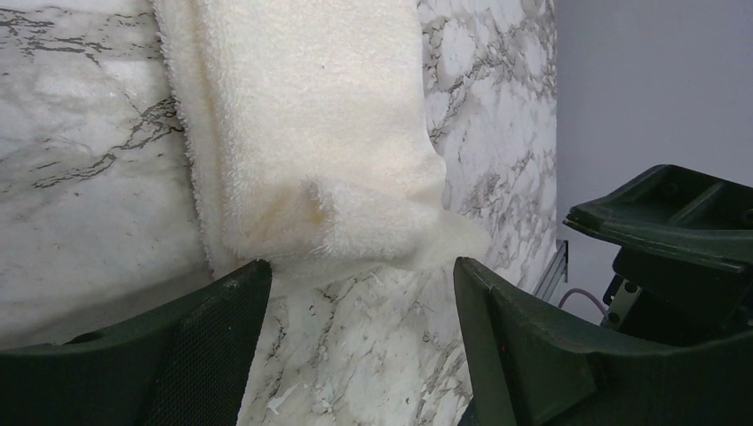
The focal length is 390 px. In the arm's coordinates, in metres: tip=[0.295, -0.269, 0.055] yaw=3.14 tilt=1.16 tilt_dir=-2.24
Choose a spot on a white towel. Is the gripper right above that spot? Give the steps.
White towel: at (297, 74)
Spot straight below the gripper: (361, 265)
Offset right in the image ≈ -0.008 m
Offset up in the image ≈ 0.075 m
Image right, in the arm's axes = (cos(yaw), sin(yaw)) = (cos(3.14), sin(3.14)) = (-1.000, 0.002)
Image up, in the arm's axes = (-sin(yaw), cos(yaw)) = (-0.002, -1.000)
Move = offset right × image right + offset up × image up = -0.008 × (-1.000, 0.002) + 0.075 × (-0.002, -1.000) = (0.008, -0.075) m
New position = tip + move = (0.295, -0.269) + (0.008, -0.075) = (0.303, -0.344) m
Distance to move = √(0.008² + (-0.075)²) = 0.075 m
Lined up (within 0.02 m)? 0.075 ≥ 0.02, so no
